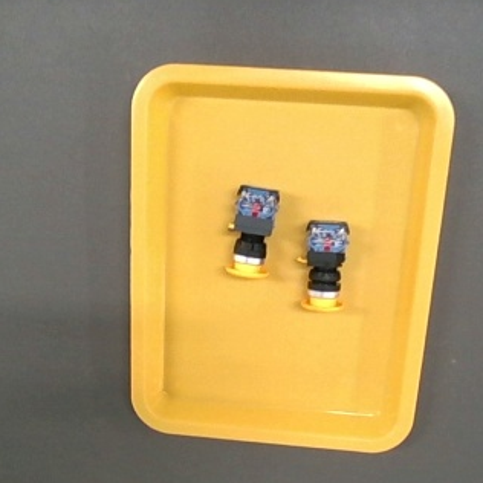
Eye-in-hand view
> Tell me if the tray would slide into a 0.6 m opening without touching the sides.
yes
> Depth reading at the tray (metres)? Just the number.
0.579
